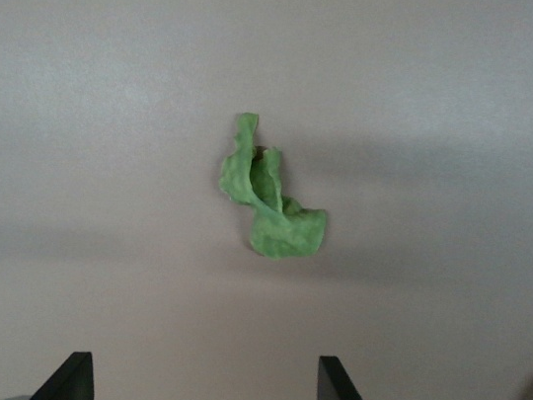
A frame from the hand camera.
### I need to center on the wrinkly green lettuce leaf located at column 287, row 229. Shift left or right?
right

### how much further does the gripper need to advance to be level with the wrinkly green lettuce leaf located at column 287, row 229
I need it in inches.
approximately 5.9 in

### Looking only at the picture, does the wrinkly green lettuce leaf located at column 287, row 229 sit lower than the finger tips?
no

